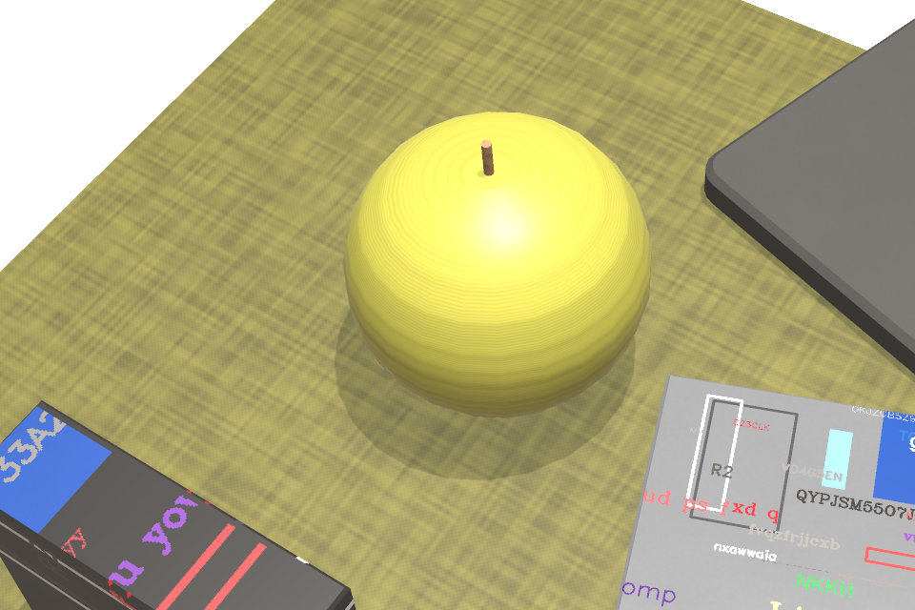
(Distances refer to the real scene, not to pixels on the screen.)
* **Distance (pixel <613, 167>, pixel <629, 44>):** 11.5 cm.
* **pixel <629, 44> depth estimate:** 54.0 cm.
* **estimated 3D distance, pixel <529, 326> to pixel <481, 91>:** 14.1 cm.
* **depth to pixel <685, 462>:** 36.8 cm.
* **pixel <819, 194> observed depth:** 48.4 cm.
